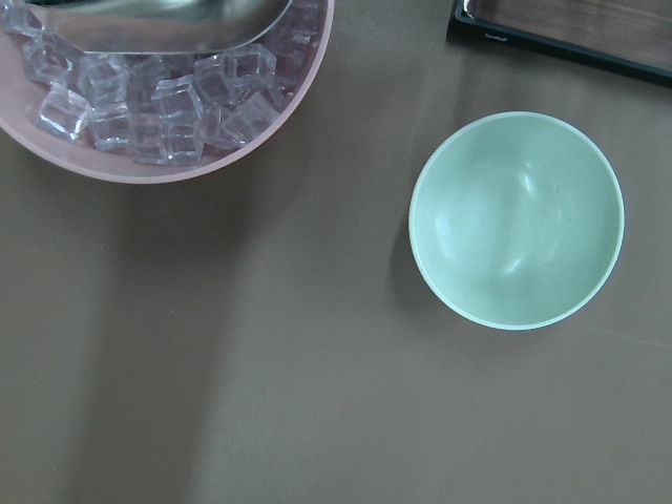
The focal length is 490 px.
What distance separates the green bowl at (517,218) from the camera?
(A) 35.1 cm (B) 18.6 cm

(A)

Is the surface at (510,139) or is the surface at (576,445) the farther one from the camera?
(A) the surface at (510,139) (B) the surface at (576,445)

(B)

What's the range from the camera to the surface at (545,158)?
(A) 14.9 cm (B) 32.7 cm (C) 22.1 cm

(B)

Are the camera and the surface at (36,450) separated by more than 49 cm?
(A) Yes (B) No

(B)

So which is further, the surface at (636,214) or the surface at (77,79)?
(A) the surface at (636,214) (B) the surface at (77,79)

(A)

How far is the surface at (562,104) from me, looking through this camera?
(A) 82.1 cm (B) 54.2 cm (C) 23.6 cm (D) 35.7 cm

(D)

